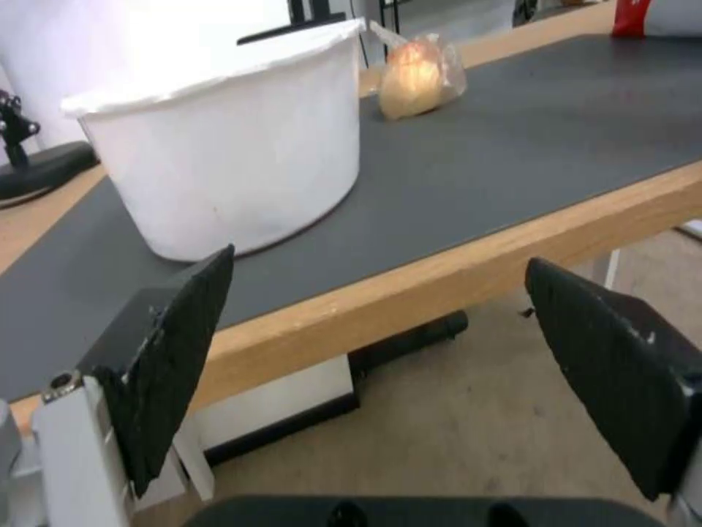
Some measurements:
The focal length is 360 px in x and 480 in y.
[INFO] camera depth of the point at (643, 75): 391 mm
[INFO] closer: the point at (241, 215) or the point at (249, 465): the point at (241, 215)
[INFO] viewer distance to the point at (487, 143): 337 mm
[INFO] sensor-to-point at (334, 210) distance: 295 mm
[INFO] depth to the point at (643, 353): 77 mm
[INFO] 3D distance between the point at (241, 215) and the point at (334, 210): 80 mm
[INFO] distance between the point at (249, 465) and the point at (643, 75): 1127 mm
